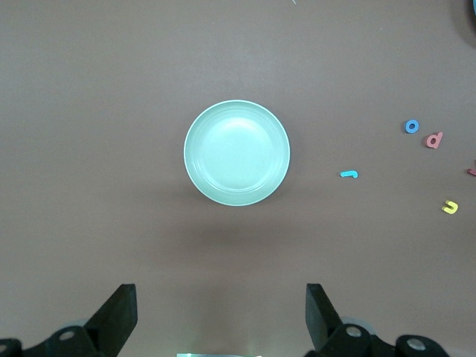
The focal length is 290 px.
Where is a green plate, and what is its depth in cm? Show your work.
Pixel: (236, 143)
Endpoints: (199, 115), (274, 190)
Apparent span = sqrt((274 - 199)^2 + (190 - 115)^2) = 106 px
Real span ≈ 19.6 cm
Depth = focal length * real span / apparent span = 290 * 19.6 / 106 = 53.6 cm
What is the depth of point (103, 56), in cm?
52.5
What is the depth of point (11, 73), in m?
0.532
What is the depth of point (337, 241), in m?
0.594
